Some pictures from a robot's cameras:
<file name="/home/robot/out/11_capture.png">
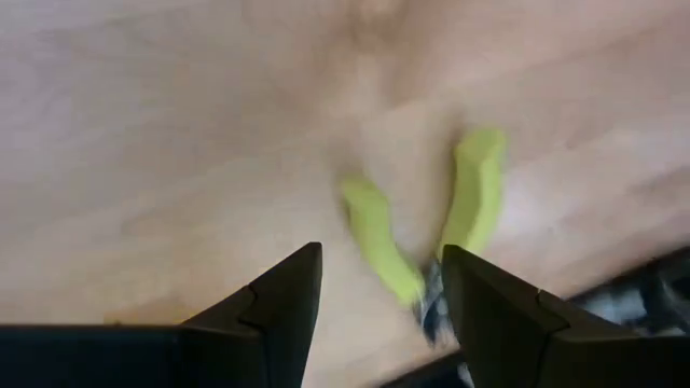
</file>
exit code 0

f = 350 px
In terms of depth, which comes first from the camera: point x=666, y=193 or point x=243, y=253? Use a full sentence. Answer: Of point x=666, y=193 and point x=243, y=253, the camera is closer to point x=243, y=253.
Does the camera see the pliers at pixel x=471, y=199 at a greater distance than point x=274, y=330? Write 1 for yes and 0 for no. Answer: 1
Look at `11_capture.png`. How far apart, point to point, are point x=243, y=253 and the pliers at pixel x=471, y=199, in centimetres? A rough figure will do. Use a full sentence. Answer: A string stretched from point x=243, y=253 to the pliers at pixel x=471, y=199 would measure 11 centimetres.
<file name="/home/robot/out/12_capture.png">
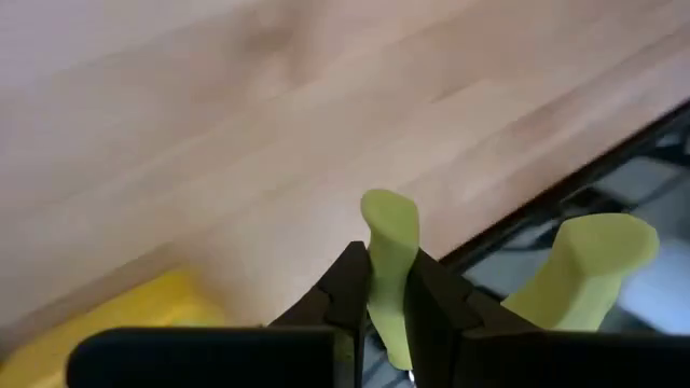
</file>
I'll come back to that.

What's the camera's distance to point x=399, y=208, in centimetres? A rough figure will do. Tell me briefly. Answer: Along the camera's viewing axis, point x=399, y=208 is 10 centimetres out.
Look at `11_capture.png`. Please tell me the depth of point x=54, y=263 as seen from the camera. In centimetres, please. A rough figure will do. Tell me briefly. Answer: The picture puts point x=54, y=263 at a depth of 12 centimetres.
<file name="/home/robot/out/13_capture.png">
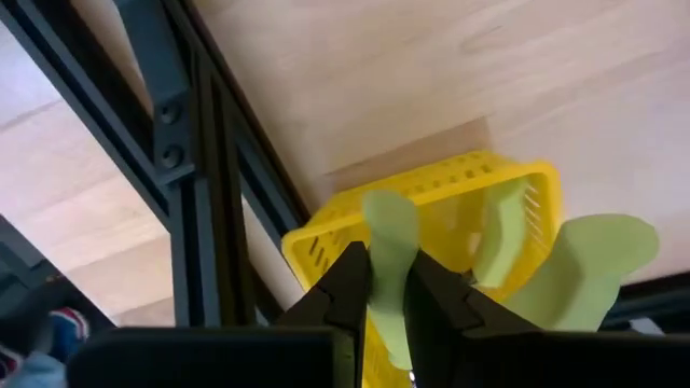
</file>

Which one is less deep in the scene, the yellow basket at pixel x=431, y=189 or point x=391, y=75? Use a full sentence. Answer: Between the yellow basket at pixel x=431, y=189 and point x=391, y=75, the lens is nearest to the yellow basket at pixel x=431, y=189.
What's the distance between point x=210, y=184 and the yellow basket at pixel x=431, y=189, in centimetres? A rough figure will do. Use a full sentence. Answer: Point x=210, y=184 and the yellow basket at pixel x=431, y=189 are 9 centimetres apart.
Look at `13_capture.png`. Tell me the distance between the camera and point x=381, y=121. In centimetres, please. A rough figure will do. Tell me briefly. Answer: The camera depth at point x=381, y=121 is 18 centimetres.
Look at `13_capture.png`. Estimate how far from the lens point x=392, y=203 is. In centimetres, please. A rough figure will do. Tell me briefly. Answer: Point x=392, y=203 lies at roughly 10 centimetres from the camera.
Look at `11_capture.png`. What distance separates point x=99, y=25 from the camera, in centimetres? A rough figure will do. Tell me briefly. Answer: The camera depth at point x=99, y=25 is 9 centimetres.
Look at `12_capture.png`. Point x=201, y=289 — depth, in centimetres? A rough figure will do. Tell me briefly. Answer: Point x=201, y=289 appears at a camera distance of 21 centimetres.
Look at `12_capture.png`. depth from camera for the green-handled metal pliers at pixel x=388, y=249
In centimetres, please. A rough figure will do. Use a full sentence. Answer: The depth of the green-handled metal pliers at pixel x=388, y=249 is 9 centimetres.
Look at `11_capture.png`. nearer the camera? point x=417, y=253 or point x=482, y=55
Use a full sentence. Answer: Between point x=417, y=253 and point x=482, y=55, the lens is nearest to point x=482, y=55.
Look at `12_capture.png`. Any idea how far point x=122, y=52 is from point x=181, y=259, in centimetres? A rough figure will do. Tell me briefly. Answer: Point x=122, y=52 and point x=181, y=259 are 11 centimetres apart.
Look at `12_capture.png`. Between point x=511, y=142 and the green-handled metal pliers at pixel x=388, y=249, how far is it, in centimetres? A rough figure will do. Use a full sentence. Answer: In the real scene, the green-handled metal pliers at pixel x=388, y=249 and point x=511, y=142 are separated by 24 centimetres, point to point.
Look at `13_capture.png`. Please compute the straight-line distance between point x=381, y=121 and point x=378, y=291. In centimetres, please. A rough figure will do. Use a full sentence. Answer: The actual distance between point x=381, y=121 and point x=378, y=291 is close to 11 centimetres.
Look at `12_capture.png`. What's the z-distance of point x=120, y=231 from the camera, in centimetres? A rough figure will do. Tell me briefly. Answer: Along the camera's viewing axis, point x=120, y=231 is 18 centimetres out.
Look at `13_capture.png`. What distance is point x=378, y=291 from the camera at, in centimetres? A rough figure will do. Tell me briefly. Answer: Along the camera's viewing axis, point x=378, y=291 is 9 centimetres out.
